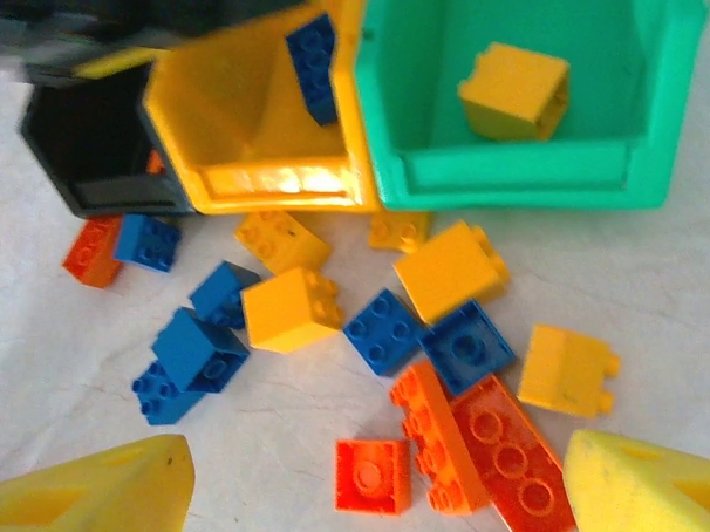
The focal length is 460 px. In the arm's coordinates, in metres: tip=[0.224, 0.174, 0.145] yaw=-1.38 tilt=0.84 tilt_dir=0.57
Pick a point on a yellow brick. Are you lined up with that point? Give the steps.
Yellow brick: at (513, 89)
Where the gripper would land, going straight down: (480, 439)
Gap right in the image ≈ 0.032 m
Gap up in the image ≈ 0.152 m
Image right, in the arm's axes = (cos(yaw), sin(yaw)) = (cos(-1.38), sin(-1.38)) = (0.190, -0.982)
Image up, in the arm's axes = (-sin(yaw), cos(yaw)) = (0.982, 0.190)
Move = gap right · image right + gap up · image up = 0.032 · (0.190, -0.982) + 0.152 · (0.982, 0.190) = (0.155, -0.003) m
Goal = tip + move = (0.224, 0.174) + (0.155, -0.003) = (0.379, 0.171) m
Length of the move = √(0.155² + (-0.003)²) = 0.155 m
Lined up (within 0.02 m)? 0.155 ≥ 0.02, so no
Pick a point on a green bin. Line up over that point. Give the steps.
Green bin: at (516, 188)
Where the gripper would land, going straight down: (480, 439)
Gap right in the image ≈ 0.028 m
Gap up in the image ≈ 0.103 m
Image right, in the arm's axes = (cos(yaw), sin(yaw)) = (cos(-1.38), sin(-1.38)) = (0.190, -0.982)
Image up, in the arm's axes = (-sin(yaw), cos(yaw)) = (0.982, 0.190)
Move = gap right · image right + gap up · image up = 0.028 · (0.190, -0.982) + 0.103 · (0.982, 0.190) = (0.106, -0.008) m
Goal = tip + move = (0.224, 0.174) + (0.106, -0.008) = (0.330, 0.166) m
Length of the move = √(0.106² + (-0.008)²) = 0.106 m
Lined up already (within 0.02 m)? 0.106 ≥ 0.02, so no
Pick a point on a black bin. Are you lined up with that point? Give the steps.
Black bin: at (88, 152)
Where the gripper would land, going straight down: (480, 439)
Gap right in the image ≈ -0.256 m
Gap up in the image ≈ 0.196 m
Image right, in the arm's axes = (cos(yaw), sin(yaw)) = (cos(-1.38), sin(-1.38)) = (0.190, -0.982)
Image up, in the arm's axes = (-sin(yaw), cos(yaw)) = (0.982, 0.190)
Move = gap right · image right + gap up · image up = -0.256 · (0.190, -0.982) + 0.196 · (0.982, 0.190) = (0.144, 0.289) m
Goal = tip + move = (0.224, 0.174) + (0.144, 0.289) = (0.368, 0.463) m
Length of the move = √(0.144² + 0.289²) = 0.323 m
Lined up (within 0.02 m)? 0.323 ≥ 0.02, so no
